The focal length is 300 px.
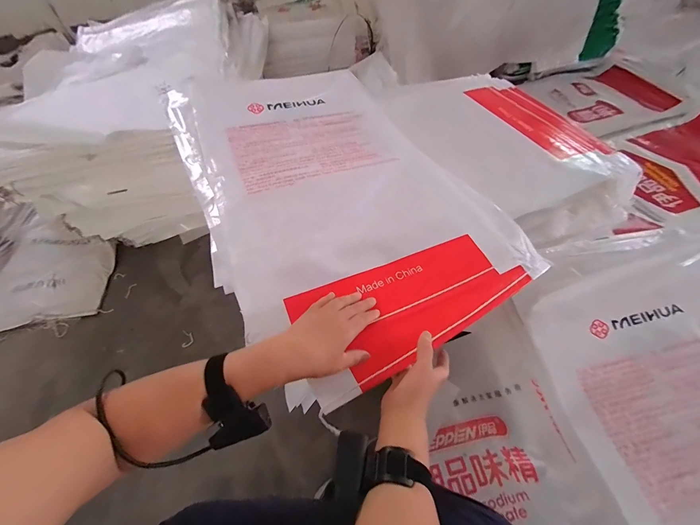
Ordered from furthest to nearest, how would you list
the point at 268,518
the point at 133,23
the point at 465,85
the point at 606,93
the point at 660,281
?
the point at 606,93
the point at 133,23
the point at 465,85
the point at 660,281
the point at 268,518

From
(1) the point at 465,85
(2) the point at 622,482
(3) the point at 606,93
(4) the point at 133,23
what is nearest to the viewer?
(2) the point at 622,482

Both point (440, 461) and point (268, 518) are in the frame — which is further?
point (440, 461)

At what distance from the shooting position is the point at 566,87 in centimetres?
165.7

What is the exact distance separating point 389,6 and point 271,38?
575mm

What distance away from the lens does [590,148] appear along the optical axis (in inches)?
29.51

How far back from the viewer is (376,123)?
0.868 metres

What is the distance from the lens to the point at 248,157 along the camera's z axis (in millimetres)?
709

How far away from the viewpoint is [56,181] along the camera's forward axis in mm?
872

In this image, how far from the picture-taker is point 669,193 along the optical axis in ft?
3.779

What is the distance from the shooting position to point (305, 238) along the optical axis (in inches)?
22.32

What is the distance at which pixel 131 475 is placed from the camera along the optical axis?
717mm

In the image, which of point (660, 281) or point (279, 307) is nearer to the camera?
point (279, 307)

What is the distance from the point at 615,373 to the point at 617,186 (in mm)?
424

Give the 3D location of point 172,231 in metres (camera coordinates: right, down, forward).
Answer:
(-0.723, -0.127, 1.233)

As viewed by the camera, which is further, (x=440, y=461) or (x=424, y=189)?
(x=440, y=461)

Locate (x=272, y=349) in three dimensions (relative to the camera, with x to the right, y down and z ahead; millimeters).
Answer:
(-99, 111, 387)

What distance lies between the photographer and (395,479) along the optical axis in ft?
1.056

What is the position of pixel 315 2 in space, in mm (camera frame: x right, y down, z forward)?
(-217, -1656, 1926)

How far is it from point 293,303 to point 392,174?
1.222 feet

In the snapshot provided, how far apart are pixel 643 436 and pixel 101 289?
1661 mm

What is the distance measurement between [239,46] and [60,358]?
135.4 cm

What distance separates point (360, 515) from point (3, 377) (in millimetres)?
1356
